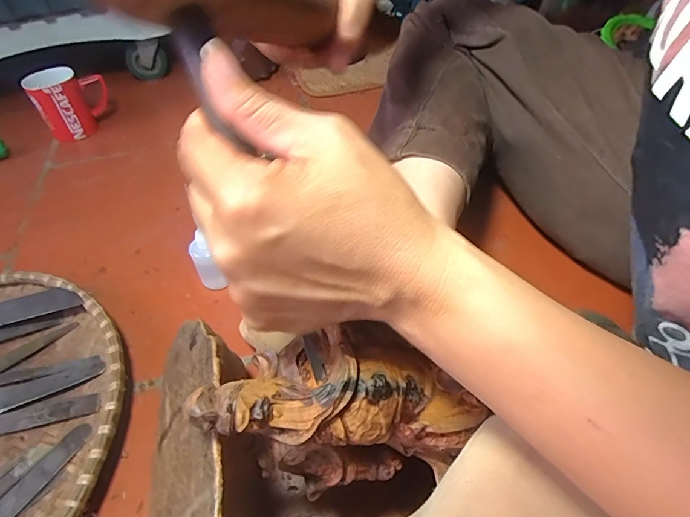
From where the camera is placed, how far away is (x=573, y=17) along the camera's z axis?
0.984 m

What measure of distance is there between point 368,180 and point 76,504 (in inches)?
11.47

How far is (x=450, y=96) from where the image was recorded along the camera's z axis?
382mm

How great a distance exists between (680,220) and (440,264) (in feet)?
0.461

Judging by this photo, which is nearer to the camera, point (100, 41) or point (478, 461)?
point (478, 461)

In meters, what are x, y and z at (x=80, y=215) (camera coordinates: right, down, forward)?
(-0.343, -0.056, 0.519)

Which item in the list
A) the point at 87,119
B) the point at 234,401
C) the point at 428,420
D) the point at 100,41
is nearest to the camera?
the point at 234,401

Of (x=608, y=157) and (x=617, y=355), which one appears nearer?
(x=617, y=355)

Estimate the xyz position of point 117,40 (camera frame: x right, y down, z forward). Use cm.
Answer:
(-43.3, -41.6, 76.7)

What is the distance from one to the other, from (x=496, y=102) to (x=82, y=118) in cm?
62.4

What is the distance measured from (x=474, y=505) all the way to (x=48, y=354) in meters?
0.384

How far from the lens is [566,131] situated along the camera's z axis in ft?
1.233

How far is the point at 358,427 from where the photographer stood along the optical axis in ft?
0.641

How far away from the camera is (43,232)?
50.4 centimetres

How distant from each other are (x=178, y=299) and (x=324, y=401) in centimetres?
29.0

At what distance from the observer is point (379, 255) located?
0.504ft

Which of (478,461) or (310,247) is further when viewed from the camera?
(478,461)

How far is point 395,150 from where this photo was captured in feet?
1.153

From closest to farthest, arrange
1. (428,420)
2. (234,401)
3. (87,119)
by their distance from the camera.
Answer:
(234,401) < (428,420) < (87,119)

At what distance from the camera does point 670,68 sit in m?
0.206

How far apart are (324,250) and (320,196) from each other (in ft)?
0.063

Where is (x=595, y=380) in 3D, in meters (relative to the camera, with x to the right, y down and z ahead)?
(0.082, 0.040, 0.142)

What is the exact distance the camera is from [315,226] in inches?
5.77
